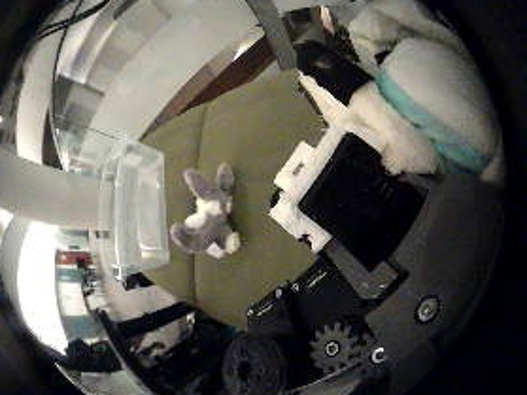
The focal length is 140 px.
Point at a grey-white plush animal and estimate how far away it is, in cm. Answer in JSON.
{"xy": [206, 231], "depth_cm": 26.7}
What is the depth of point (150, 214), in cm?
39.1
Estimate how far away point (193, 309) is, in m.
0.450
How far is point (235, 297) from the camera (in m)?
0.291
